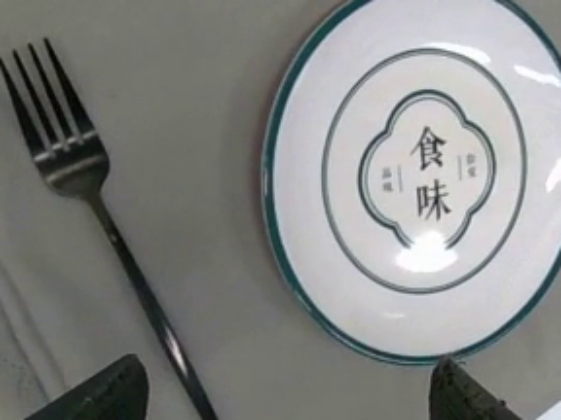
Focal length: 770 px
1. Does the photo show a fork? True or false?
true
